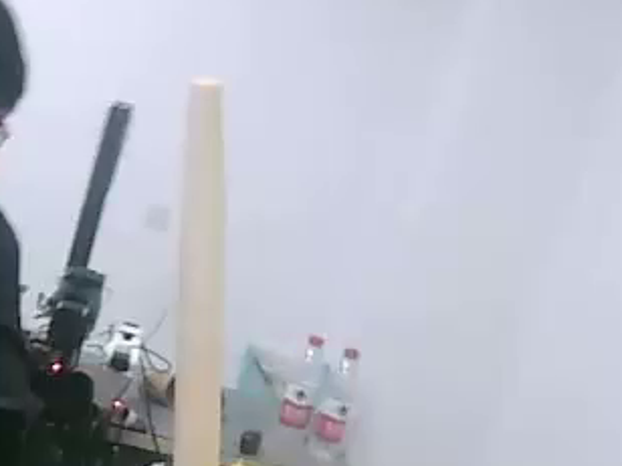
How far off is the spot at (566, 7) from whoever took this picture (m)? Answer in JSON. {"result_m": 2.20}
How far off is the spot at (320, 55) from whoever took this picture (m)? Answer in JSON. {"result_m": 2.78}
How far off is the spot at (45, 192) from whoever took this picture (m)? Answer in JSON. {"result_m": 2.66}
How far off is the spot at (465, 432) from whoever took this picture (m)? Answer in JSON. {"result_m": 1.99}
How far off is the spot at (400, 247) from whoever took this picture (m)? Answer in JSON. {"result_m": 2.69}
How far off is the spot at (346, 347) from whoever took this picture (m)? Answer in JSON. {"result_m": 2.76}
